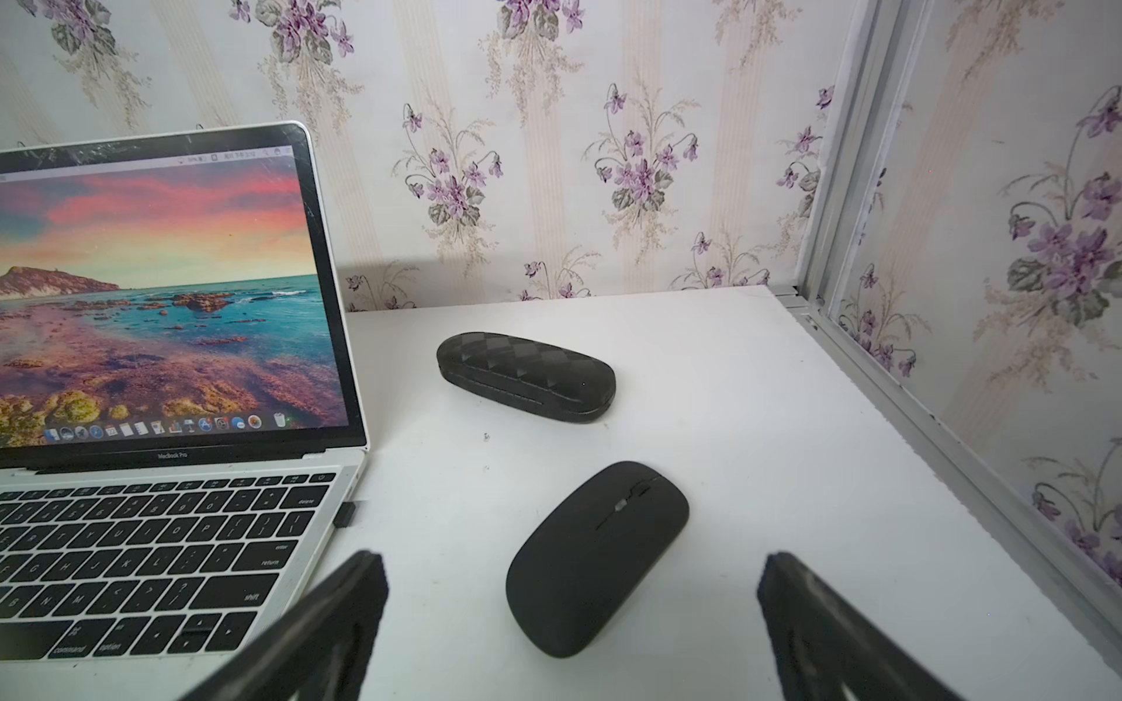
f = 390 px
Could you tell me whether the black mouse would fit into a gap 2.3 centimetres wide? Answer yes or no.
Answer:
No.
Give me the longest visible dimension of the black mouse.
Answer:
Around 10.6 centimetres.
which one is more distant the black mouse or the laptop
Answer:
The laptop.
